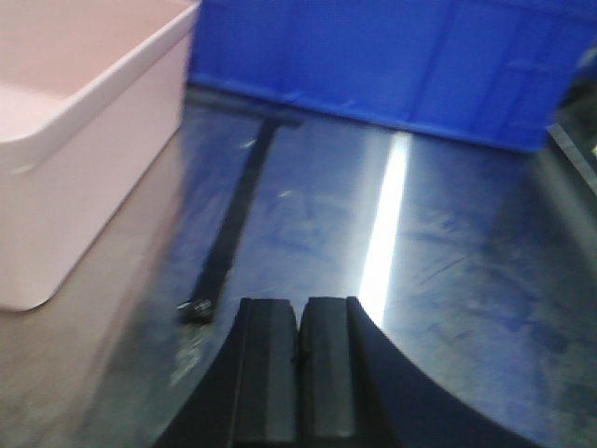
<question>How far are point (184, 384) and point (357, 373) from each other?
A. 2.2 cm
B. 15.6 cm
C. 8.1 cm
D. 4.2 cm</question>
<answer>B</answer>
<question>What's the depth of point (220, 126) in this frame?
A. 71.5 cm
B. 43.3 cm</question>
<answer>B</answer>
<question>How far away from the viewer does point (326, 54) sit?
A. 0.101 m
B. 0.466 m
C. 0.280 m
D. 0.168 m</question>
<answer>B</answer>
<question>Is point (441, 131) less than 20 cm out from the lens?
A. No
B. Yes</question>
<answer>A</answer>
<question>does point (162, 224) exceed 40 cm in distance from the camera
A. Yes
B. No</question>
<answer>B</answer>
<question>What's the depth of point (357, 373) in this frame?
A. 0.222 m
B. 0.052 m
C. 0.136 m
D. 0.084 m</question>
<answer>D</answer>
